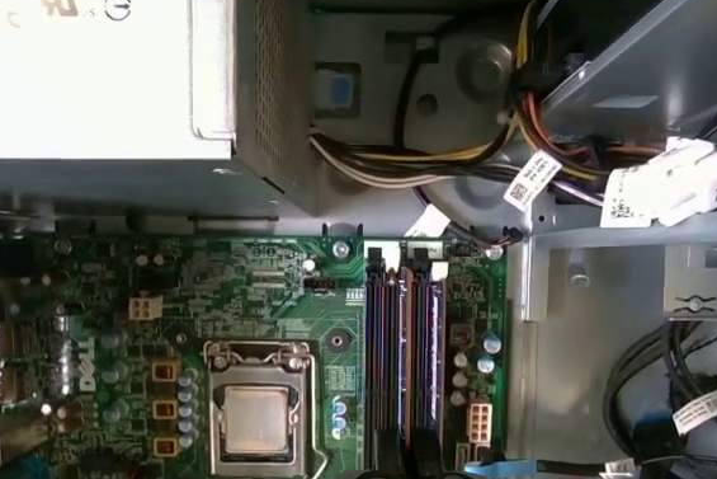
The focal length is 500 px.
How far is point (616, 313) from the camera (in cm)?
25.7
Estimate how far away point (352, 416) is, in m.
0.243
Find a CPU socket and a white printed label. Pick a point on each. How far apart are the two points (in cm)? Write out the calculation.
CPU socket: pixel (262, 381), depth ≈ 23.7 cm
White printed label: pixel (711, 404), depth ≈ 21.8 cm
Offset across the image ≈ 20.1 cm
Depth offset = 23.7 − 21.8 = 1.9 cm
Distance = √(offset across the image² + depth offset²) = √(20.1² + 1.9²) = 20.2 cm
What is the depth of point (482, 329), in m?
0.240
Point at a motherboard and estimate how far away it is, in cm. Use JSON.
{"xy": [171, 375], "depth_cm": 23.4}
